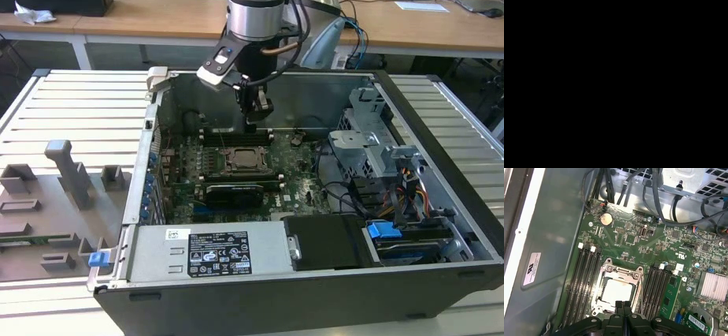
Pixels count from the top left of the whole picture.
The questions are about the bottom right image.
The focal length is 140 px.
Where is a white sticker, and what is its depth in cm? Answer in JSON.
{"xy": [534, 268], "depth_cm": 13.2}
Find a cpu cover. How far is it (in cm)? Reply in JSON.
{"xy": [639, 285], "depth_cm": 23.8}
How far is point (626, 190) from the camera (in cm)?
25.3
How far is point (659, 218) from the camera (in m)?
0.223
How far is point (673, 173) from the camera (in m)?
0.158
